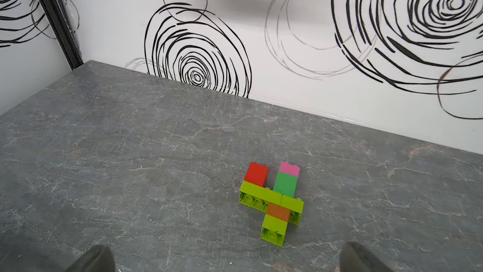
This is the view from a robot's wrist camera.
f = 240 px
the small pink brick offset left or right:
Right 10.0 cm.
range to the small pink brick:
40.4 cm.
